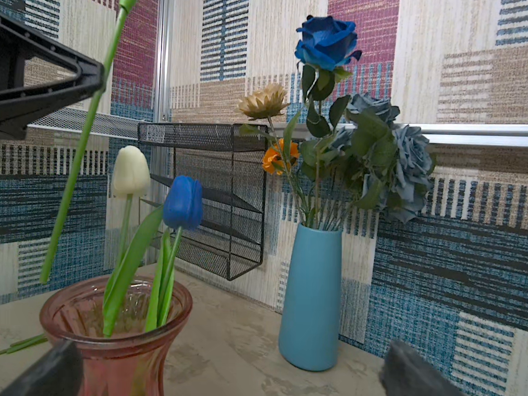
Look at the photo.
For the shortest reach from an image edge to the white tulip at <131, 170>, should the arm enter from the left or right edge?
Left
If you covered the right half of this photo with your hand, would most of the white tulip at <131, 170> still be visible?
Yes
